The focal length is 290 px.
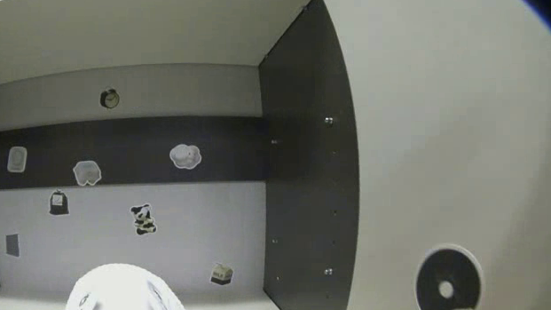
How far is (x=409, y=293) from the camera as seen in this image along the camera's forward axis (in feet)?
0.480

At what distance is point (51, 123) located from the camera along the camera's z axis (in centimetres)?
36.0

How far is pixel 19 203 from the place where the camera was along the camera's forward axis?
1.048 ft

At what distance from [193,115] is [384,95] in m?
0.337

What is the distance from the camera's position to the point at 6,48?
9.45 inches

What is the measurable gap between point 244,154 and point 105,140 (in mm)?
230

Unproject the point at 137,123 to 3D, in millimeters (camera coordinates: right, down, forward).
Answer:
(-216, -65, 415)

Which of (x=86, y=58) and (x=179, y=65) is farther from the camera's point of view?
(x=179, y=65)

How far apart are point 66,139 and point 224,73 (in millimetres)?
298

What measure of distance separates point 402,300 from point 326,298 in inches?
5.17

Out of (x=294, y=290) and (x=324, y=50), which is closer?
(x=324, y=50)

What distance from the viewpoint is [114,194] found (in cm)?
38.6

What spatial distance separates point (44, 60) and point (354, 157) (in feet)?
1.510

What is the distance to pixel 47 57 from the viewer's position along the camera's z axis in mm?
313

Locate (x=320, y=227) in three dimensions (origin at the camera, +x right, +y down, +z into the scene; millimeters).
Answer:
(52, 85, 295)

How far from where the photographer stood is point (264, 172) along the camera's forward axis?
0.477 metres

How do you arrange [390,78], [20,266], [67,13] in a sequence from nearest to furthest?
[390,78] → [67,13] → [20,266]

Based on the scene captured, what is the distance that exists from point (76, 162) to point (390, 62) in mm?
445

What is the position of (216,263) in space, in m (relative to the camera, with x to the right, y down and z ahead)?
(-0.092, 0.204, 0.433)

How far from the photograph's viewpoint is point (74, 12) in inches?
9.29

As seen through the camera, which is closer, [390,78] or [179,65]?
[390,78]

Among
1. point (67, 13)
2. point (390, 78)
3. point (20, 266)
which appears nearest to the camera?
point (390, 78)

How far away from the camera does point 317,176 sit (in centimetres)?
31.3
